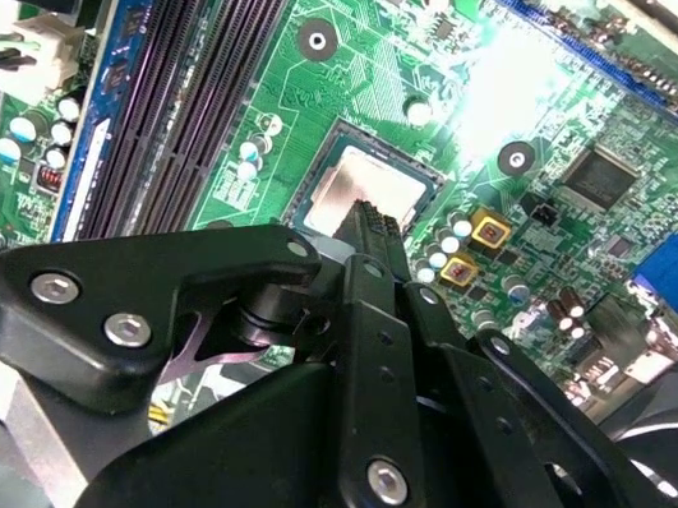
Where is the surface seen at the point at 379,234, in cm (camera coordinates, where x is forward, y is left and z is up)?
(15.3, -1.2, 0.6)

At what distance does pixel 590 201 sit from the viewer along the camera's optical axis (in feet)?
0.58

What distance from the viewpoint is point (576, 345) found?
211mm

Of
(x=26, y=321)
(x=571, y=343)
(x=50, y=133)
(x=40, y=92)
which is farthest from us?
(x=571, y=343)

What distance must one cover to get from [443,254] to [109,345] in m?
0.13

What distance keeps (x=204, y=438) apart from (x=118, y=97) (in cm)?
11.9

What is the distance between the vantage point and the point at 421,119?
16.3 centimetres

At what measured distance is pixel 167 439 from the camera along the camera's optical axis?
61 mm

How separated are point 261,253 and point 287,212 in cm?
7.5

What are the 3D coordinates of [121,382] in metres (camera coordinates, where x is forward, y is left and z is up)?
(0.066, 0.029, -0.017)

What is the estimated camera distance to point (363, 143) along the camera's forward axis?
165 millimetres

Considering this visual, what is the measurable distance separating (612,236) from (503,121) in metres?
0.06

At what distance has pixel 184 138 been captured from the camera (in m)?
0.16

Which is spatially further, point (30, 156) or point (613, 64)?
point (30, 156)

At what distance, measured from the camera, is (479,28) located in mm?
150

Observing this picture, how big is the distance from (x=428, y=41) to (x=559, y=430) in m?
0.11

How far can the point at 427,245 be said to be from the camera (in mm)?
187

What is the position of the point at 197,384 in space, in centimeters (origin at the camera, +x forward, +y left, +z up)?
(20.1, 5.7, -5.3)

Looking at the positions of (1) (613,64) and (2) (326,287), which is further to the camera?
(1) (613,64)

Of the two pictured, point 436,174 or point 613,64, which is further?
point 436,174

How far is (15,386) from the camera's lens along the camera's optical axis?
0.224ft

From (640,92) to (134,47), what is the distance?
0.478 ft

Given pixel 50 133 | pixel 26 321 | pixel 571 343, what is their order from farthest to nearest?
pixel 571 343
pixel 50 133
pixel 26 321
